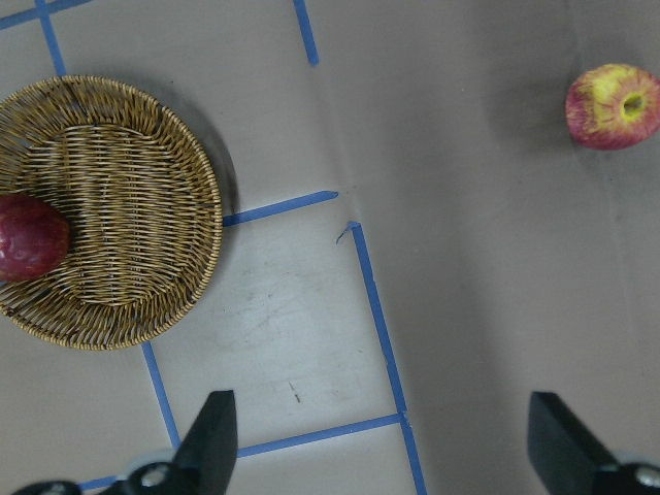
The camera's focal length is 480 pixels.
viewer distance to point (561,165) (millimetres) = 451
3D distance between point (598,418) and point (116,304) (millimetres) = 499
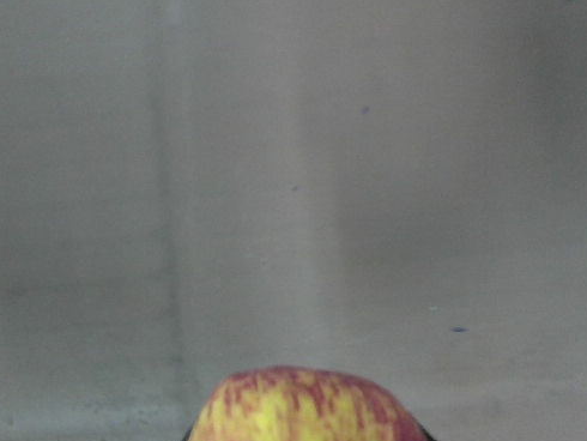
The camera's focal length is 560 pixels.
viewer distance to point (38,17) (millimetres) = 291
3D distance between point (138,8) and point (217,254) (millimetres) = 137
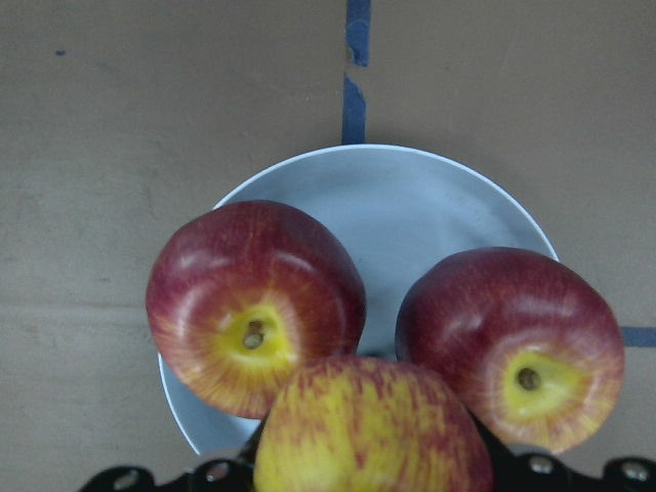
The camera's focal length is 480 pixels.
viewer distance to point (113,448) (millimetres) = 246
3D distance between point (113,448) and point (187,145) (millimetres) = 162
